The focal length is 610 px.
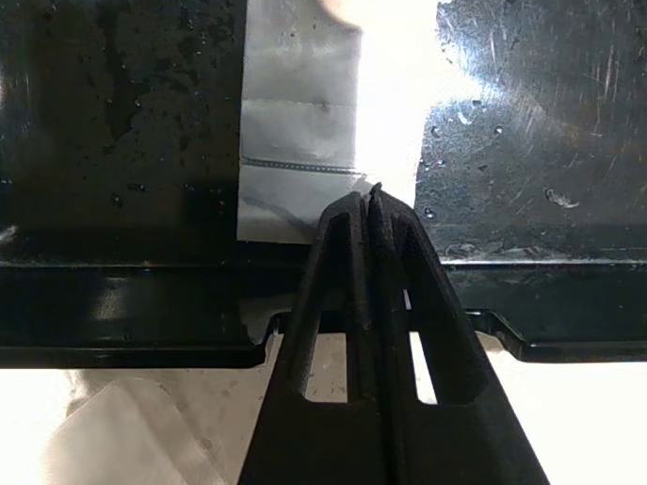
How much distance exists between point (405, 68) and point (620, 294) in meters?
0.07

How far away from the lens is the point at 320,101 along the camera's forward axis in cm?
13.6

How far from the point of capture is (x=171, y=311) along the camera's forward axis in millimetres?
121

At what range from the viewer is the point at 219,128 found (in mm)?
138

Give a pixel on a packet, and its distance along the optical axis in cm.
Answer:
(331, 96), 13.6 cm

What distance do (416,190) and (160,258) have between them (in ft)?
0.20

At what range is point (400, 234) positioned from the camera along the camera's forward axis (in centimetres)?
11.8

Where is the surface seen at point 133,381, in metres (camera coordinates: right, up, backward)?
(-0.048, -0.035, -0.155)

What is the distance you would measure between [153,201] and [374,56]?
0.06 m

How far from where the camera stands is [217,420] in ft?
0.52

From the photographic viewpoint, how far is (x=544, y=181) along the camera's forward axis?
143mm

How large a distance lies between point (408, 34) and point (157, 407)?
109 millimetres

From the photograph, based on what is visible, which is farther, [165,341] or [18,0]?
[18,0]

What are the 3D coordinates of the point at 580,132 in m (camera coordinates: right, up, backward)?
(0.059, 0.025, -0.140)

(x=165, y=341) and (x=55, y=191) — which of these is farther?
(x=55, y=191)

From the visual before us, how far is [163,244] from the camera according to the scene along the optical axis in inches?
5.64

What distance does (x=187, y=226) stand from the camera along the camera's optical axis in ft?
0.47
